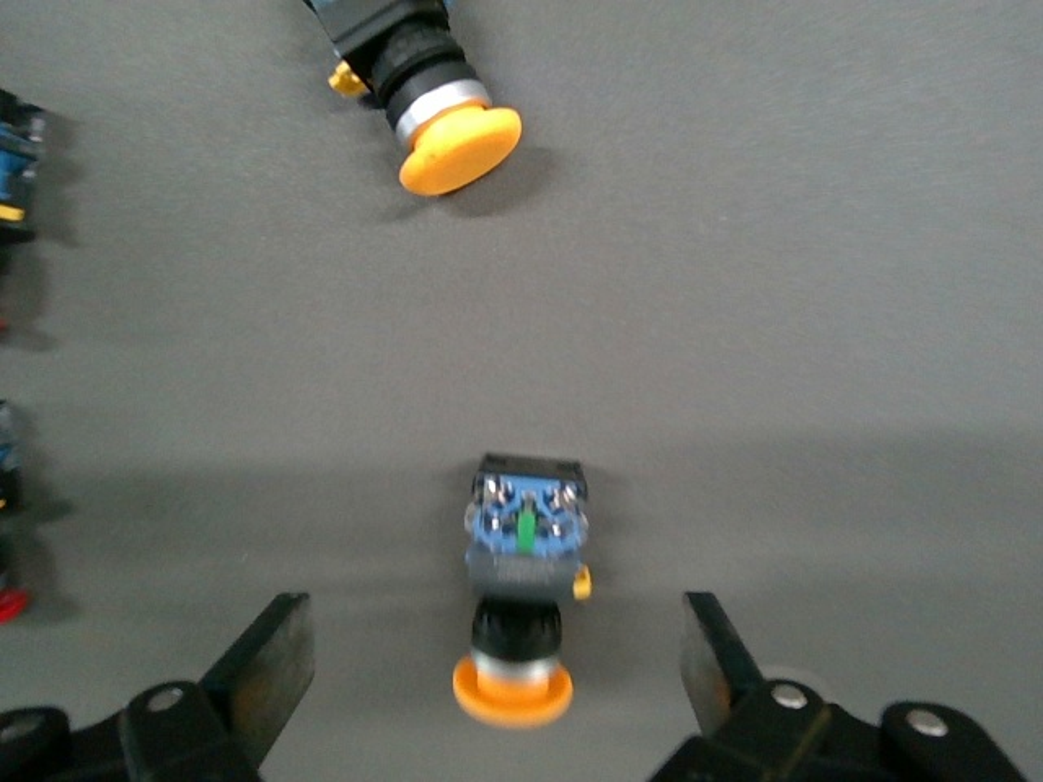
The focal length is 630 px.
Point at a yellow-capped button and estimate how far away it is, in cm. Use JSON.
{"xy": [468, 139], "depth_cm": 17.2}
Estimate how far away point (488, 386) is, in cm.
21.2
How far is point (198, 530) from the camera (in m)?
0.22
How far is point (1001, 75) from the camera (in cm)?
19.3
